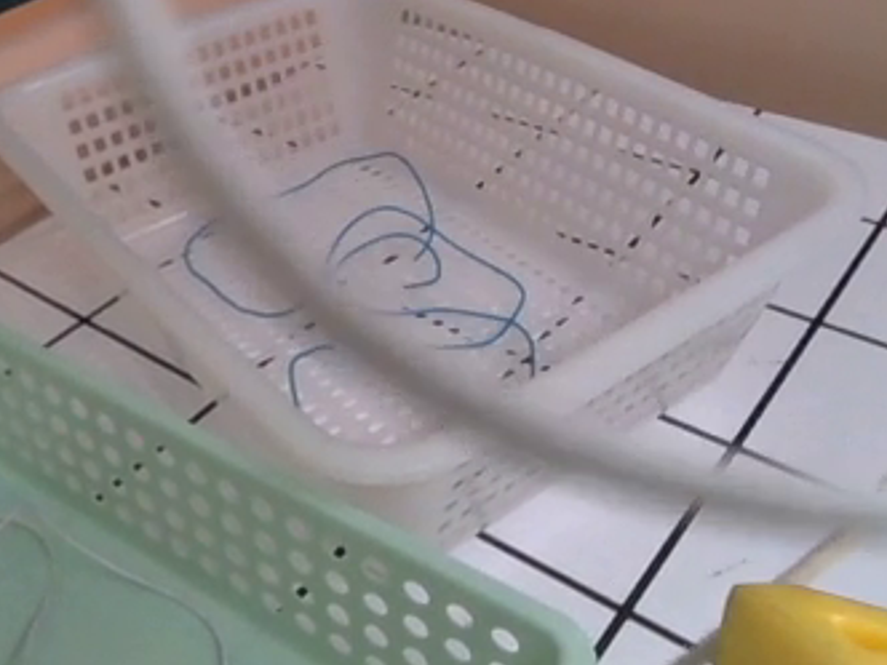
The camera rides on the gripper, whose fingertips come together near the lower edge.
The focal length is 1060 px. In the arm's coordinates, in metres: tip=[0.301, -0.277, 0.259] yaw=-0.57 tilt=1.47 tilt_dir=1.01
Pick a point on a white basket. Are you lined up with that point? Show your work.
White basket: at (533, 458)
Where the gripper would land if lowered straight down: below the picture
Offset right in the picture ≈ 0.061 m
Offset up in the picture ≈ 0.221 m
Picture right, in the arm's axes = (cos(yaw), sin(yaw)) = (cos(-0.57), sin(-0.57)) = (0.842, -0.540)
Picture up, in the arm's axes = (-sin(yaw), cos(yaw)) = (0.540, 0.842)
Move = offset right × picture right + offset up × picture up = 0.061 × (0.842, -0.540) + 0.221 × (0.540, 0.842) = (0.171, 0.153) m
New position = tip + move = (0.301, -0.277) + (0.171, 0.153) = (0.472, -0.124) m
Distance to move = √(0.171² + 0.153²) = 0.229 m
Lined up (within 0.02 m)? 0.229 ≥ 0.02, so no
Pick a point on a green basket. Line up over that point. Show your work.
Green basket: at (260, 487)
Where the gripper would land if lowered straight down: below the picture
Offset right in the picture ≈ -0.032 m
Offset up in the picture ≈ 0.184 m
Picture right, in the arm's axes = (cos(yaw), sin(yaw)) = (cos(-0.57), sin(-0.57)) = (0.842, -0.540)
Picture up, in the arm's axes = (-sin(yaw), cos(yaw)) = (0.540, 0.842)
Move = offset right × picture right + offset up × picture up = -0.032 × (0.842, -0.540) + 0.184 × (0.540, 0.842) = (0.072, 0.172) m
New position = tip + move = (0.301, -0.277) + (0.072, 0.172) = (0.373, -0.105) m
Distance to move = √(0.072² + 0.172²) = 0.186 m
Lined up to begin with (within 0.02 m)? 0.186 ≥ 0.02, so no
